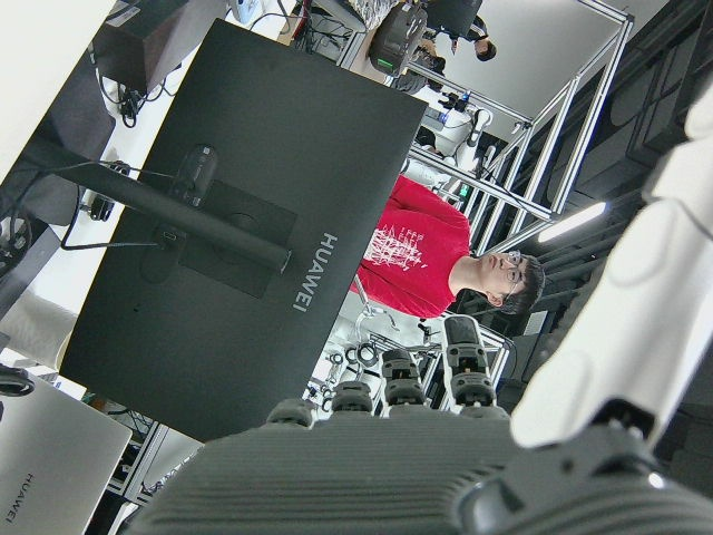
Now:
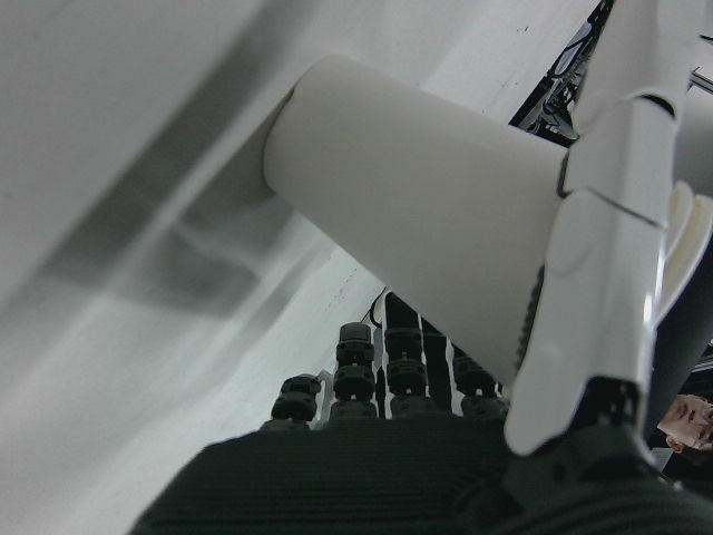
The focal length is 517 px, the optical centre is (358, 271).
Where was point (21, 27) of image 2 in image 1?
out of view
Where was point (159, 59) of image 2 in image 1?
out of view
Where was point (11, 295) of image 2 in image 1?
out of view
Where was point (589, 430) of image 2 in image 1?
on the gripper
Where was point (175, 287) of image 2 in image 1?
out of view
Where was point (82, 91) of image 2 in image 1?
out of view
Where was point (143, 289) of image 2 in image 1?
out of view
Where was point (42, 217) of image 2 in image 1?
out of view
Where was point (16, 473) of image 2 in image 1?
out of view
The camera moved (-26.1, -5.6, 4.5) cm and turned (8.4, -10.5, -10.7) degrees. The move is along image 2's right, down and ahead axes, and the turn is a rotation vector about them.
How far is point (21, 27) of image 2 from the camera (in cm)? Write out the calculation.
In image 1: out of view, so can't triangulate
Depth ≈ 8.2 cm
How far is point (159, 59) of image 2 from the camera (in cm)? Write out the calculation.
In image 1: out of view, so can't triangulate
Depth ≈ 10.9 cm
